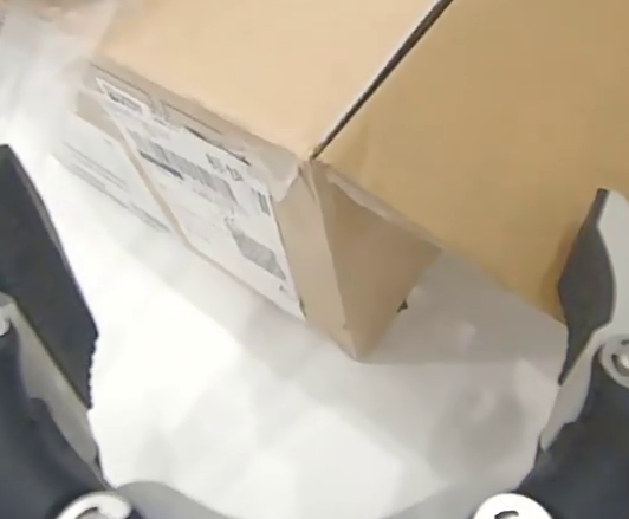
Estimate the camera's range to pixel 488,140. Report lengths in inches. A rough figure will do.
5 in
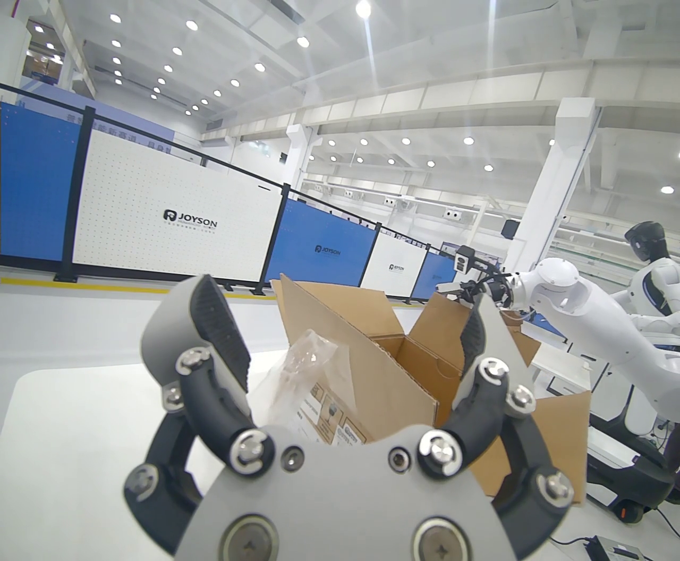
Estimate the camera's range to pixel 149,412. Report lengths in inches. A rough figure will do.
40 in
